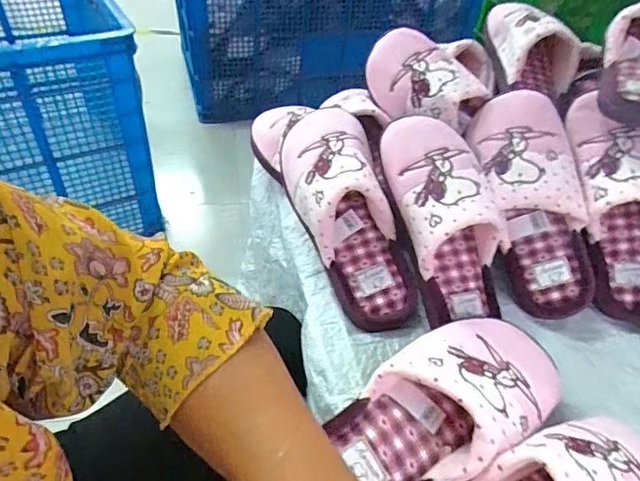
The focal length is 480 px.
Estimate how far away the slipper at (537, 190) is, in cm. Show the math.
Edge pixels: (504, 93), (571, 315)
True span parallel to the image plane ≈ 24.5 cm
Span in the image = √((571 − 504)² + (315 − 93)²) = 232 px
Depth = focal length × true span / span in the image = 480 × 24.5 / 232 = 50.7 cm
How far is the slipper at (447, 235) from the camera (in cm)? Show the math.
Edge pixels: (418, 116), (478, 317)
True span parallel to the image plane ≈ 20.4 cm
Span in the image = √((478 − 418)² + (317 − 116)²) = 210 px
Depth = focal length × true span / span in the image = 480 × 20.4 / 210 = 46.6 cm
